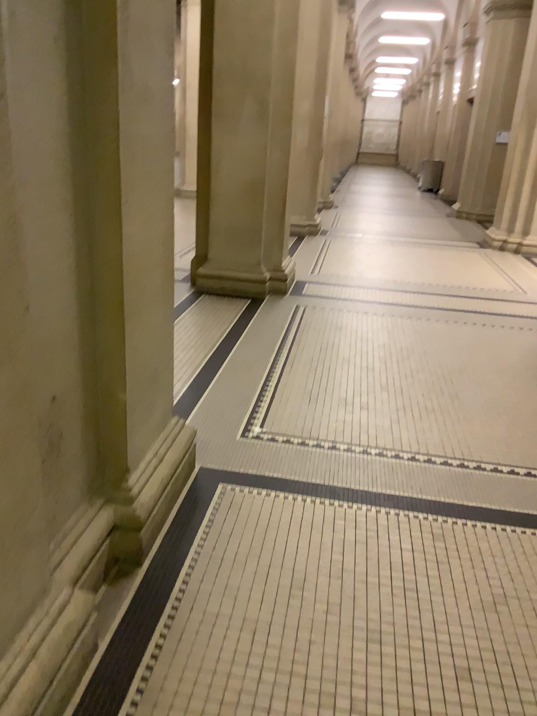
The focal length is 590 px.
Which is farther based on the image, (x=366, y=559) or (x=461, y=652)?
(x=366, y=559)

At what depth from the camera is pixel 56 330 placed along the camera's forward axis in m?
1.66

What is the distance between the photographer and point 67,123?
1606 millimetres

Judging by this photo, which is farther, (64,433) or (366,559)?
(366,559)

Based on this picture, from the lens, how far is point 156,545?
7.31 ft

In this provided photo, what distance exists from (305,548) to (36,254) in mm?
1477

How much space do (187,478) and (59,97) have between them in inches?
66.6

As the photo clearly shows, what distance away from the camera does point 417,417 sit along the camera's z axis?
11.3 ft

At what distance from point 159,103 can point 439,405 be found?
2.44 metres

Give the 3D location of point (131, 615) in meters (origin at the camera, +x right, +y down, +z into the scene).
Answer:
(-0.44, 0.85, 1.90)

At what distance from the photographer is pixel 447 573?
2199 mm

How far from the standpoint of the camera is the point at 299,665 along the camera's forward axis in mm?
1768

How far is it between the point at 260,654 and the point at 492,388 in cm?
270

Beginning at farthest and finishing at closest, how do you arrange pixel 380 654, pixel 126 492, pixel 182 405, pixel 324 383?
pixel 324 383, pixel 182 405, pixel 126 492, pixel 380 654

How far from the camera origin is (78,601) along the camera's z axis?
1.67 metres

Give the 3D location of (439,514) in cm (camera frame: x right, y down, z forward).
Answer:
(74, 71, 255)

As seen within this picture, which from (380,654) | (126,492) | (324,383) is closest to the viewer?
(380,654)

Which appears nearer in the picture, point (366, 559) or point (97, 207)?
point (97, 207)

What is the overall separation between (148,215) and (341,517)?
144cm

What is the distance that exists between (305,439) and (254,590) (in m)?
1.14

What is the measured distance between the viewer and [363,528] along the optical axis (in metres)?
2.42

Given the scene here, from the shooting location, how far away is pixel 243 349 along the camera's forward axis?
4289 millimetres

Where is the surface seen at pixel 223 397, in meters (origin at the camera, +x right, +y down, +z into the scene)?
(-0.26, 0.28, 3.53)
